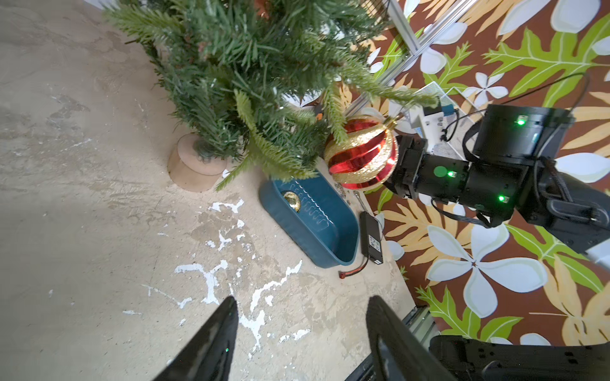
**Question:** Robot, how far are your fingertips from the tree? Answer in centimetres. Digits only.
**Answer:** 16.1

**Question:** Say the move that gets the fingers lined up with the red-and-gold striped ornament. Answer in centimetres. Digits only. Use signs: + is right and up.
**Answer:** [5.5, 1.8]

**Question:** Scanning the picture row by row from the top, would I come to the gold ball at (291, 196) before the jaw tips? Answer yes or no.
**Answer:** yes

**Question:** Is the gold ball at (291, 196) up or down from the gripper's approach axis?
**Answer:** down

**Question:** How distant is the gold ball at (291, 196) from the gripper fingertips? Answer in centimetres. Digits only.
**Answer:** 33.5

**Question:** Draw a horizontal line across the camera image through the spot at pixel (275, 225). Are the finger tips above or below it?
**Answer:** below

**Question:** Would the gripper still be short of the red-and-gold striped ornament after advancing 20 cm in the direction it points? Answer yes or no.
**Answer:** no

